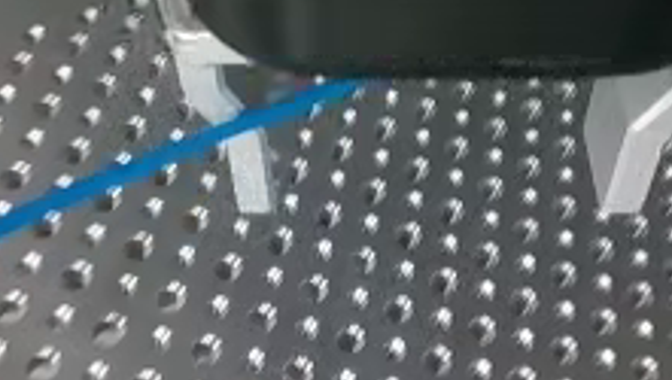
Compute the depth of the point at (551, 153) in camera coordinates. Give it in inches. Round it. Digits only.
14

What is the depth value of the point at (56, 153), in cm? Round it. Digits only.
30

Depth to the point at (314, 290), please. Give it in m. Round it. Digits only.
0.30

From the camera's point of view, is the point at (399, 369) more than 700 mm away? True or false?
False.

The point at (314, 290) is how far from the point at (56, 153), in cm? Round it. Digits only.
9

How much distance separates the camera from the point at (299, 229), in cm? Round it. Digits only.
31

